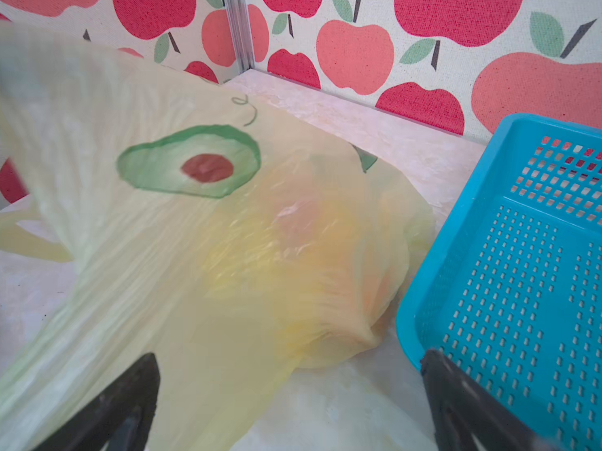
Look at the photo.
pixel (431, 390) distance from viewpoint (inches) = 3.8
lens-to-pixel (252, 421) distance (inches) = 10.1
pixel (585, 203) camera distance (inches) = 14.2
extra camera distance pixel (436, 70) compared to pixel (554, 300) (inches) = 7.4
Euclidean pixel (436, 70)–pixel (252, 421) (inches) = 23.1
closest between pixel (102, 438) and pixel (416, 355) = pixel (102, 438)
distance between pixel (431, 390) and pixel (554, 300) (inches) = 12.9
